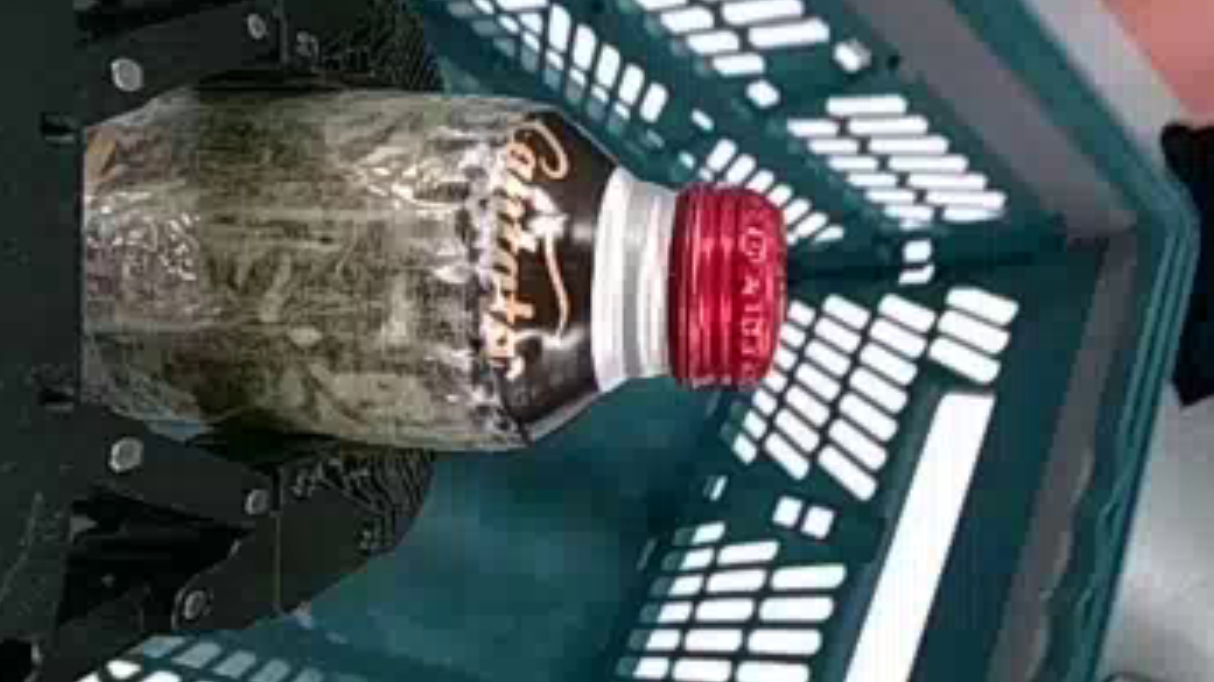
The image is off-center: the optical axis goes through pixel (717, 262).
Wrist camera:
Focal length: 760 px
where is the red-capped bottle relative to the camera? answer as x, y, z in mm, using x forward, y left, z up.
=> (140, 72, -1)
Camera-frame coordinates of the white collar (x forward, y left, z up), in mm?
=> (147, 17, -3)
